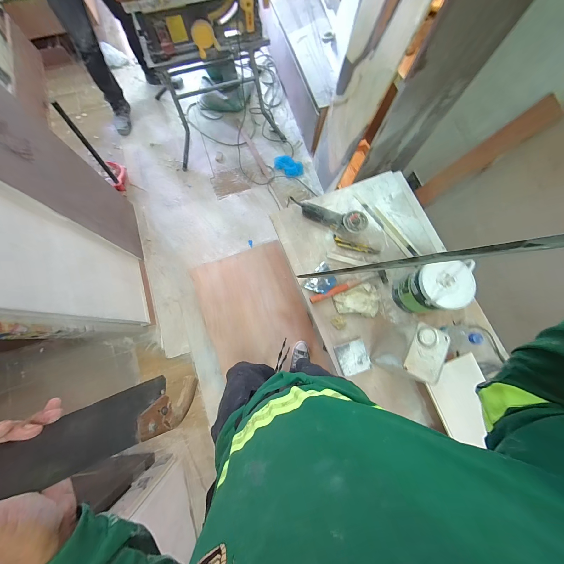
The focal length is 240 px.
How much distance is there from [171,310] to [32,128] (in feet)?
3.280

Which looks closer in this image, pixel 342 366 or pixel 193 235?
pixel 342 366

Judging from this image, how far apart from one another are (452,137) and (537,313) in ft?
2.763

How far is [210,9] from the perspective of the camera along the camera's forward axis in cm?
107.2

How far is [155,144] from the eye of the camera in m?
1.766

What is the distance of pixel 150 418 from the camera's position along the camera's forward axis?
428 millimetres

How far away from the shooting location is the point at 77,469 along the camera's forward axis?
0.309 m

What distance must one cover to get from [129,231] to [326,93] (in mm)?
1472

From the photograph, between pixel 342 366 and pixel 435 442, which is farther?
pixel 342 366

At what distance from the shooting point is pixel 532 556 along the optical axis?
5.91 inches

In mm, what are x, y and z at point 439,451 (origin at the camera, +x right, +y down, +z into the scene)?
(158, 169, 237)

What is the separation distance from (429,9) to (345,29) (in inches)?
33.24

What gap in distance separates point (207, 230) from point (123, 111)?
1152 mm

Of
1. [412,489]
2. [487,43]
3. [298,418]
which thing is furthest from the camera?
[487,43]

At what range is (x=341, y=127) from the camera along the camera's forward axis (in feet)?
4.225

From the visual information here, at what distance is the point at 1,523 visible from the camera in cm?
21.6

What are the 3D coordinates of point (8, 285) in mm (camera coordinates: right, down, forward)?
(-854, 11, 742)

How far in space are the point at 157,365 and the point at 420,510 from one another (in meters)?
1.570

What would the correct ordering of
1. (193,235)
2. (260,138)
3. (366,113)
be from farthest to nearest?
(260,138) > (193,235) > (366,113)

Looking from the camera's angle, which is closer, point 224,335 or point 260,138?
point 224,335

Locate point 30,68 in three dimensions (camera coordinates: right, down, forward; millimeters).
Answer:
(-1119, -947, 1055)

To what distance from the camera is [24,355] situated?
56.12 inches

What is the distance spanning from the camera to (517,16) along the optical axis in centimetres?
74.8
